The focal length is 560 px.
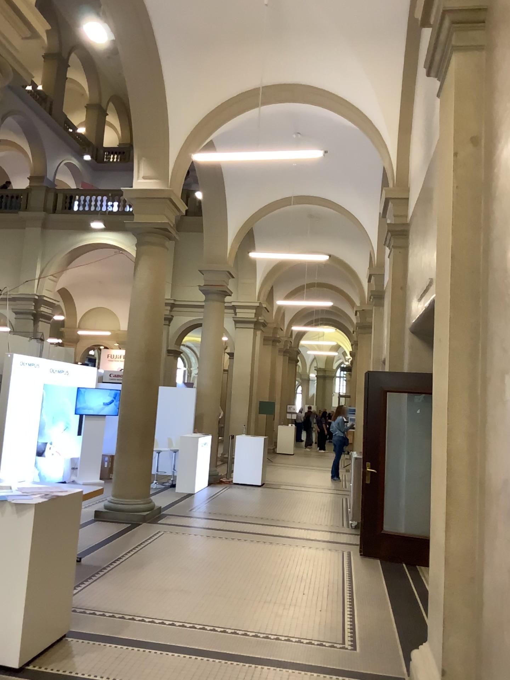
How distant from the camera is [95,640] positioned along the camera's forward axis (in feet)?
12.8

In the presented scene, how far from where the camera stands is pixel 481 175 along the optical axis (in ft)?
11.0

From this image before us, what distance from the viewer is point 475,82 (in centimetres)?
339

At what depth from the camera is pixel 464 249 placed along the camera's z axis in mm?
3334

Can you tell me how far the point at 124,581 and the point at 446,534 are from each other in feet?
9.88

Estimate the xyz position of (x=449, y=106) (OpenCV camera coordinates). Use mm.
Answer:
(1164, -1400, 3410)

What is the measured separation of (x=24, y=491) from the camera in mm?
3748

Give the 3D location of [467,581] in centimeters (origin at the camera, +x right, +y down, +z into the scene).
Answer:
(113, 130, 302)

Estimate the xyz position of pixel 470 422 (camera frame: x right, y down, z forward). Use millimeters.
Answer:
(1211, 477, 3195)

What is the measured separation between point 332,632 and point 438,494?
1625mm

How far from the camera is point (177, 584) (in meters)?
4.96

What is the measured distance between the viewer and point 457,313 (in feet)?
10.8

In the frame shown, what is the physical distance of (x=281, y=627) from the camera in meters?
4.23

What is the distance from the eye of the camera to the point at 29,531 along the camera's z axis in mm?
3490
